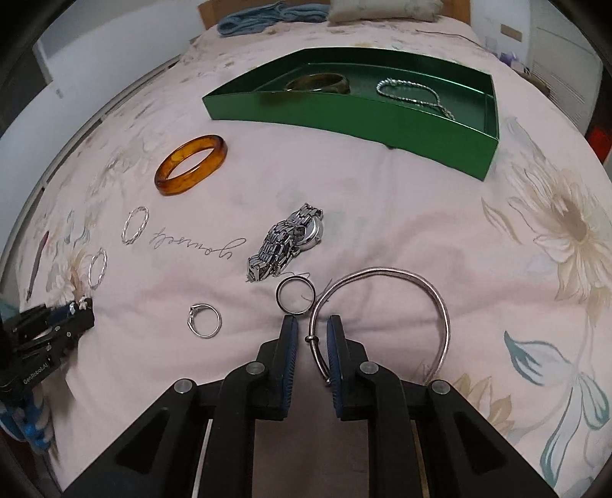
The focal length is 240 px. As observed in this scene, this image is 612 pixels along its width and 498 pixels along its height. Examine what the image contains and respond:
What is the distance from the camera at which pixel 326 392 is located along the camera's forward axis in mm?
86

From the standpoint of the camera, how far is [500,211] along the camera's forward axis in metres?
0.105

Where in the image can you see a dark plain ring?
[295,296]

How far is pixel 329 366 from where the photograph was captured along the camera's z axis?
0.093 meters

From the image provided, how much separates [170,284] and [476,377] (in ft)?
0.553

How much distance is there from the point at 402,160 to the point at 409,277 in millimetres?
86

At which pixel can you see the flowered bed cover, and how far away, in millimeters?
[421,215], 117 millimeters

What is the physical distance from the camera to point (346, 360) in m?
0.079

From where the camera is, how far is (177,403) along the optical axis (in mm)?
55

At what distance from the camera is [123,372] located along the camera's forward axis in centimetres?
10.1

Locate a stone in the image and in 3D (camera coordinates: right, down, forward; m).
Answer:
(205, 321), at (-0.055, 0.031, 0.111)

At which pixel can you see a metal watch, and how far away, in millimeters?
(287, 241), 123 millimeters

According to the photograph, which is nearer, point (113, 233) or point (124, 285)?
point (124, 285)

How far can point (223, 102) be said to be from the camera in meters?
0.202

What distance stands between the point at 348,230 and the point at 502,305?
3.48 inches

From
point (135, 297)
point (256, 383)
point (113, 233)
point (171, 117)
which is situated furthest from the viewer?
point (171, 117)

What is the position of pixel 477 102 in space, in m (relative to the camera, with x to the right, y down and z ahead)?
(0.192, -0.183, 0.174)

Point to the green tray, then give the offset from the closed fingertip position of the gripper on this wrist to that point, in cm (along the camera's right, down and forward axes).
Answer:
(344, 115), offset (2.4, -14.5, 2.2)

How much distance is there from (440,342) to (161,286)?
0.508 ft

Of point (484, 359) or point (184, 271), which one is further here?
point (184, 271)

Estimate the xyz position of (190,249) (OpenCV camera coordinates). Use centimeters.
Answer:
(-7.6, -0.7, 13.5)

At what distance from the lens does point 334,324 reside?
0.095 meters

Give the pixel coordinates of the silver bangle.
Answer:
[428,291]
